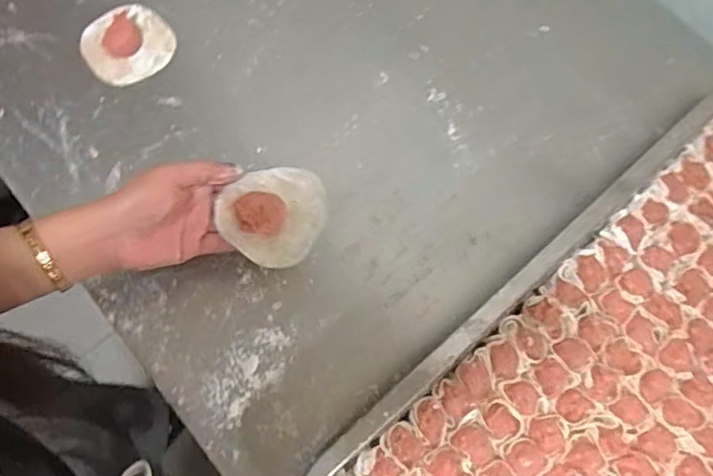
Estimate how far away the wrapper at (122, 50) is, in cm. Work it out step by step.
Opposite edges: (91, 71), (166, 21)
Actual span ≈ 8.8 cm
Apparent span = √((166 - 91)² + (71 - 21)²) = 90 px
Focal length ≈ 610 px
Distance = focal length × actual span / apparent span = 610 × 8.8 / 90 = 59.6 cm
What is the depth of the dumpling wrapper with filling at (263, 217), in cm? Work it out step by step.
Opposite edges: (213, 216), (328, 216)
Actual span ≈ 8.6 cm
Apparent span = 328 - 213 = 115 px
Distance = focal length × actual span / apparent span = 610 × 8.6 / 115 = 45.6 cm
